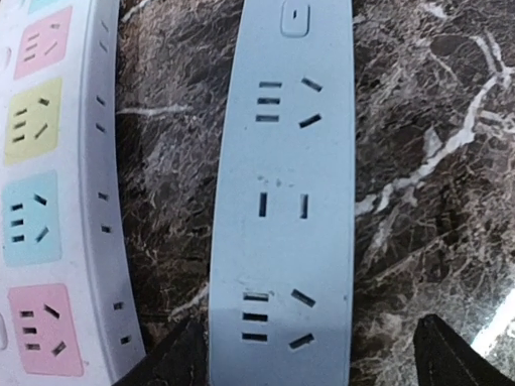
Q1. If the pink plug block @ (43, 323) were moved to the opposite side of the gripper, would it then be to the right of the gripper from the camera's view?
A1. yes

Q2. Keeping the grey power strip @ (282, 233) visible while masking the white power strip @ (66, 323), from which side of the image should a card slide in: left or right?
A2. left

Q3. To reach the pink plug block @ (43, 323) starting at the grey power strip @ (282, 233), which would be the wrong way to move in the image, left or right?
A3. right

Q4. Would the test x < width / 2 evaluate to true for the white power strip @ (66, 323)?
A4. yes

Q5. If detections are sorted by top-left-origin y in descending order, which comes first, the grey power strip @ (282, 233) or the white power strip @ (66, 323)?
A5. the white power strip

